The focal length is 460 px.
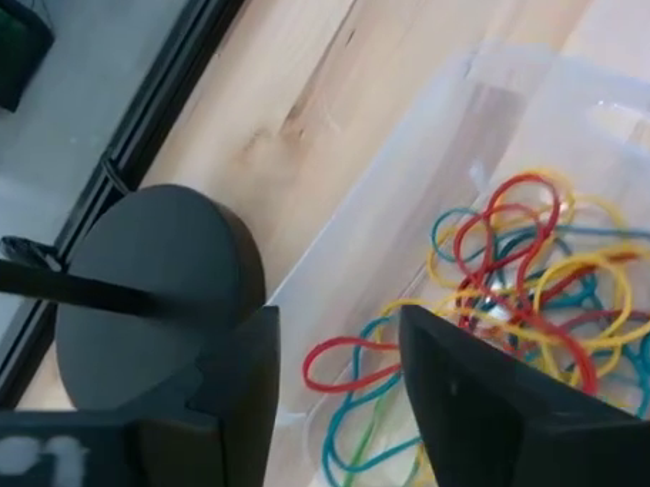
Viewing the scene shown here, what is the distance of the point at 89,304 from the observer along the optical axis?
9.38 inches

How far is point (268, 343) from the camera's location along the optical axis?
0.084m

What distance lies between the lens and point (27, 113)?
2097mm

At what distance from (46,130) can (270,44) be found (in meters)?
2.090

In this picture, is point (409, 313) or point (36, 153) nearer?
point (409, 313)

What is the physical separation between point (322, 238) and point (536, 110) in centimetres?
12.2

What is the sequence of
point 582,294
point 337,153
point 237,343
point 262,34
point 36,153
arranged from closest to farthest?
point 237,343 < point 582,294 < point 337,153 < point 262,34 < point 36,153

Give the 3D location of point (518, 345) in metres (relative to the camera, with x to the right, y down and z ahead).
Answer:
(0.076, 0.040, 0.184)

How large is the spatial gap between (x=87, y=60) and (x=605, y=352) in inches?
91.08

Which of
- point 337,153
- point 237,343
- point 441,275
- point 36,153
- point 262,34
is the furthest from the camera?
point 36,153

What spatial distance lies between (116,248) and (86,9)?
2348 mm

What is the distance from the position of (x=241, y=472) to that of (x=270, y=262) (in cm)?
20.4

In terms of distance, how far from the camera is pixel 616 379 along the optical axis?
0.583ft

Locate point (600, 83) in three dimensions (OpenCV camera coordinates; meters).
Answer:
(0.124, -0.072, 0.214)

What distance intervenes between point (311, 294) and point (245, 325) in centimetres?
15.7

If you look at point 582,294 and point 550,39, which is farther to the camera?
point 550,39

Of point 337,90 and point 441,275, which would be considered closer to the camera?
point 441,275

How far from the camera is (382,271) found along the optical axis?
23.4 cm

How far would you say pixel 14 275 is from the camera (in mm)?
204

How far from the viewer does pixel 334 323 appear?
23.8 cm

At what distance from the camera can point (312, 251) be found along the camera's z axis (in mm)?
256

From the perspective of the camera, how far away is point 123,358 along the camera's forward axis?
261 millimetres

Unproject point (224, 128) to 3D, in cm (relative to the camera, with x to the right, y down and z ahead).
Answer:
(-6.9, -7.9, 31.3)
